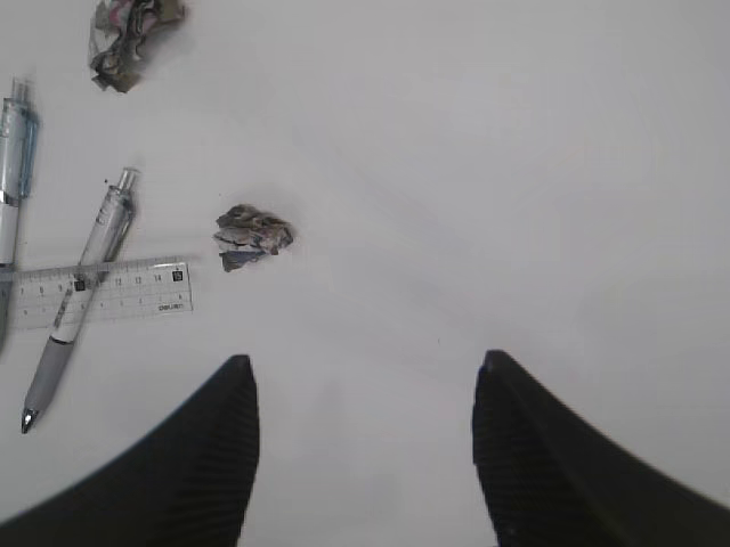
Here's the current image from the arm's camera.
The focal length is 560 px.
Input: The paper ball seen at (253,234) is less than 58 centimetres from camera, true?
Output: yes
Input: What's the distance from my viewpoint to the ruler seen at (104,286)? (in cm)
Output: 28.8 centimetres
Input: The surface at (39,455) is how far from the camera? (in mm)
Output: 306 millimetres
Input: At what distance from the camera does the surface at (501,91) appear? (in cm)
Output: 28.1 centimetres
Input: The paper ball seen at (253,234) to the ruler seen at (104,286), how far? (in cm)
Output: 8.4 centimetres
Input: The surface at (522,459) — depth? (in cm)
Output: 8.9 centimetres
